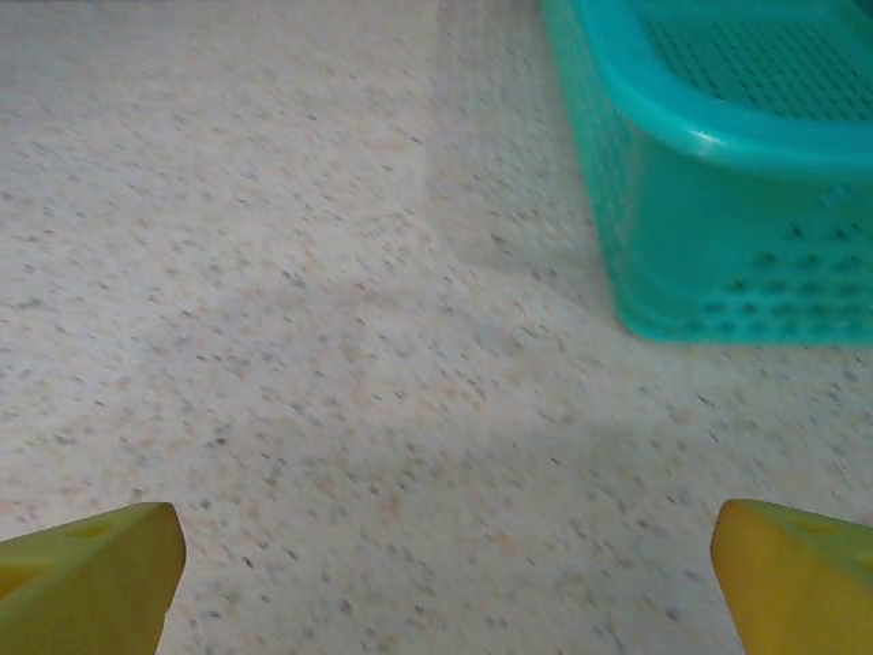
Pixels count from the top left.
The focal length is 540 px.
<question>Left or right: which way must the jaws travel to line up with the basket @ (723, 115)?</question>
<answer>right</answer>
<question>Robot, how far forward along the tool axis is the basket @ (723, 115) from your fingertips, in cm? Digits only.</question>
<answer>3.4</answer>
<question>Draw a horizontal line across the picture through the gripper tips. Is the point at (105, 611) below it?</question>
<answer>yes</answer>
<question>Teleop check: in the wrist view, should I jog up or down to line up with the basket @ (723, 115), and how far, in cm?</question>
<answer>up: 6.5</answer>
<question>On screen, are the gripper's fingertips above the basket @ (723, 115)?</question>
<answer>no</answer>
